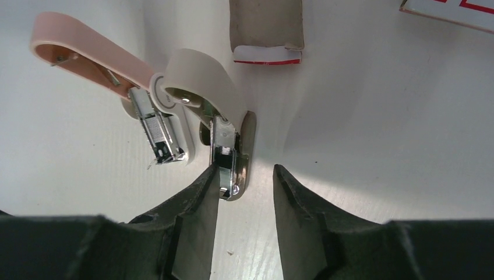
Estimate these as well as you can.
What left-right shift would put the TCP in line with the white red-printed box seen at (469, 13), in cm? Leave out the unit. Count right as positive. +9.4
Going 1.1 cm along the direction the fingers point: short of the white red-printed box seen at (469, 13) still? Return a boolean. True
